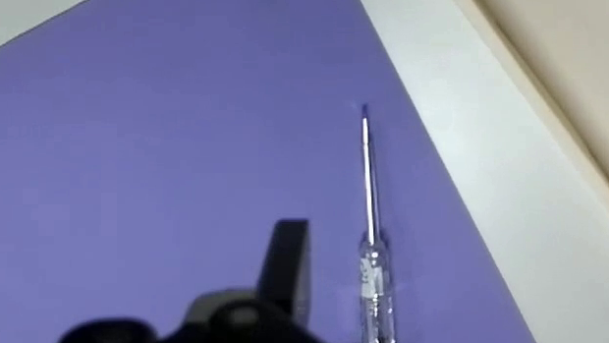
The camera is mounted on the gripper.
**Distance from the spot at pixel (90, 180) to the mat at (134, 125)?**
approx. 36mm

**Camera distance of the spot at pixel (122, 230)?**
approx. 356mm

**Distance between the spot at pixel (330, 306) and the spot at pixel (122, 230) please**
approx. 108mm

